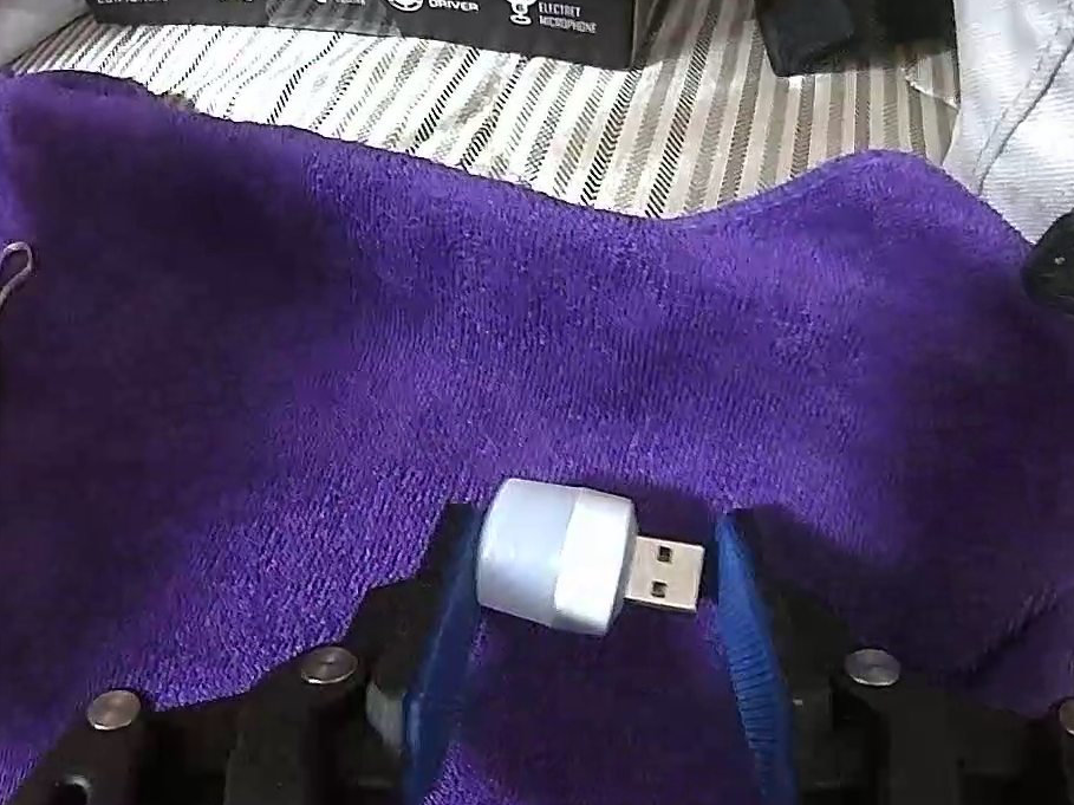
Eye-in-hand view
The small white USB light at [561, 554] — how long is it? around 4 centimetres
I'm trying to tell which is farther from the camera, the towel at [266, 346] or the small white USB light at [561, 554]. The more distant is the towel.
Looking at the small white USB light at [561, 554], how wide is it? 2 centimetres or so.
